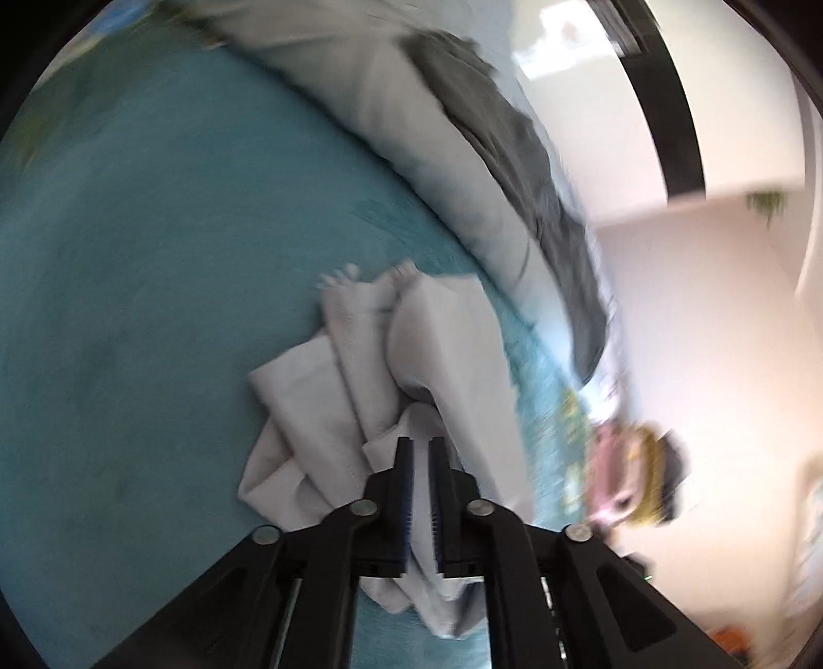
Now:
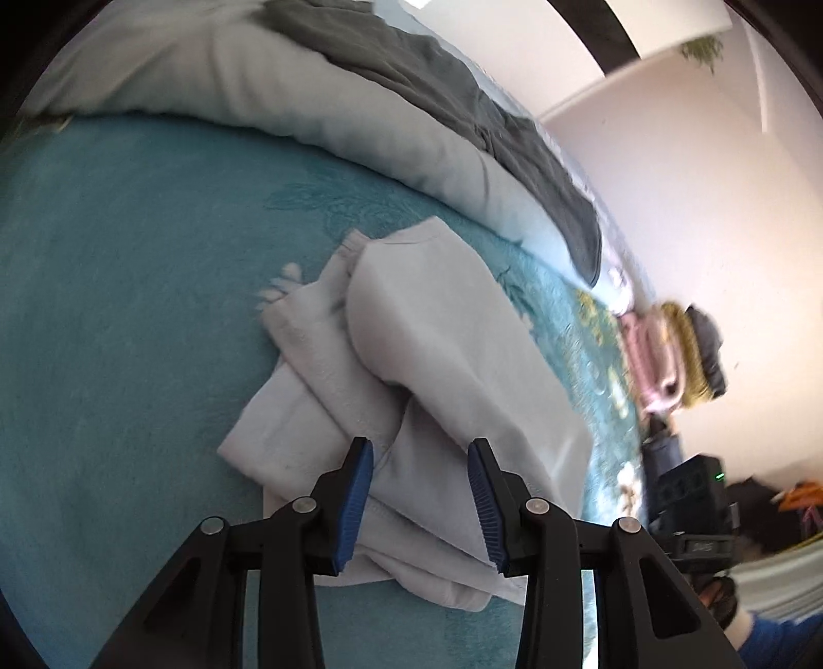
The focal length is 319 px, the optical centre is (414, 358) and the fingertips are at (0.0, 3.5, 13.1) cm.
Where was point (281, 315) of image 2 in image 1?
[340, 297]
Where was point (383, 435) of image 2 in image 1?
[384, 421]
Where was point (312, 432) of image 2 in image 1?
[328, 396]
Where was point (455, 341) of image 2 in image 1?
[461, 379]
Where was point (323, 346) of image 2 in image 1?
[362, 334]
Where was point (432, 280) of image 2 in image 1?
[460, 325]
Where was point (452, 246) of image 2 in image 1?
[480, 305]
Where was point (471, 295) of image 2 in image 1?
[483, 350]
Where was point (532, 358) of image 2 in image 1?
[509, 422]
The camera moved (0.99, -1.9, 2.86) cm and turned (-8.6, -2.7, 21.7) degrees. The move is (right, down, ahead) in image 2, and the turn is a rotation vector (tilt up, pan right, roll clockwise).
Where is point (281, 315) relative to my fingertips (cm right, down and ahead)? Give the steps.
In image 1: (340, 297)
Lens distortion: too large to triangulate
Depth ~ 12.2 cm
Right of the camera ~ -5.5 cm
Down from the camera ~ -1.8 cm
From the fingertips = (right, down, depth) - fingertips = (-5.5, -1.8, 12.2) - (0.0, 3.5, 13.1) = (-5.5, -5.3, -0.9) cm
Between the fingers? no
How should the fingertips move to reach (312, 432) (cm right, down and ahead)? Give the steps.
In image 1: (328, 396)
Lens distortion: small
Corrected for the turn = (328, 396) rotated by (8.6, 2.7, -21.7) degrees = (355, 375)
Parallax in y = 375 - 432 = -57 px
Pixels from centre = 375 - 358 = 17 px
Depth = (focal length * move down - pixels from centre * move ahead) / parallax = (319 * (-1.9) - 17 * 2.86) / (-57) = (-606.1 - 48.62) / (-57) = -654.72 / (-57) = 11.5 cm
Right of the camera ~ -3.9 cm
Down from the camera ~ 2.8 cm
From the fingertips = (right, down, depth) - fingertips = (-3.9, 2.8, 11.5) - (0.0, 3.5, 13.1) = (-3.9, -0.7, -1.6) cm
Between the fingers? maybe
